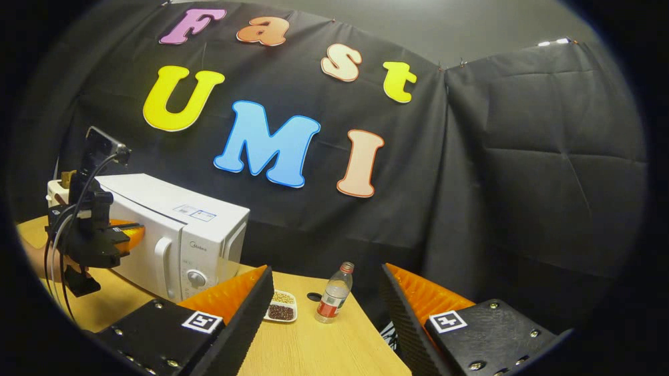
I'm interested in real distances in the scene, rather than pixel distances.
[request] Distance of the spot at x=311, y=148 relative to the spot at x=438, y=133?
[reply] I'd say 23 inches.
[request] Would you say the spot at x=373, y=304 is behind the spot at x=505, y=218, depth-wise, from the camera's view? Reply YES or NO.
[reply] YES
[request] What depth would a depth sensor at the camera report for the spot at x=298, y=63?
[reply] It's about 29 inches away.
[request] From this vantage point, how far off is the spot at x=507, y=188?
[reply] 23 inches, roughly.
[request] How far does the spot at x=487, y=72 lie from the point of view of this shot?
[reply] Roughly 27 inches from the viewpoint.
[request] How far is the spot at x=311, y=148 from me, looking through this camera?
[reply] The camera is 31 inches from the spot at x=311, y=148.
